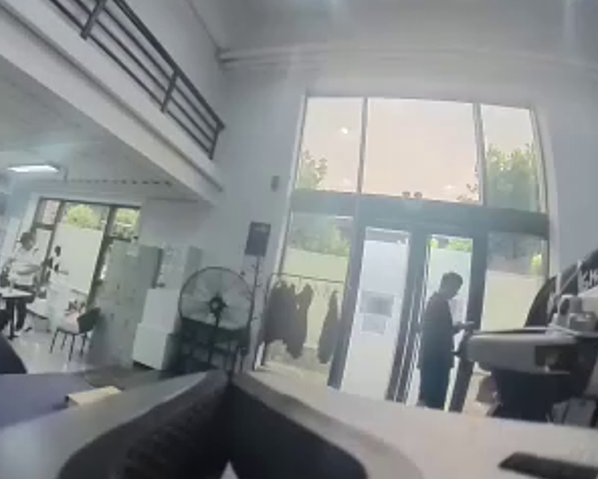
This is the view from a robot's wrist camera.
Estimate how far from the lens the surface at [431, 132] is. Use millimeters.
approx. 4707 mm

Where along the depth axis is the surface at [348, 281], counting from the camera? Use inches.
approx. 173.2 in

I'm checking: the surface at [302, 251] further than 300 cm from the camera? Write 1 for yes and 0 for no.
1

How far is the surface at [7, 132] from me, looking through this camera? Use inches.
approx. 107.6 in

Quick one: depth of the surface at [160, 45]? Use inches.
approx. 118.5 in

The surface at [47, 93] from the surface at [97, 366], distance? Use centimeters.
approx. 356.6 cm

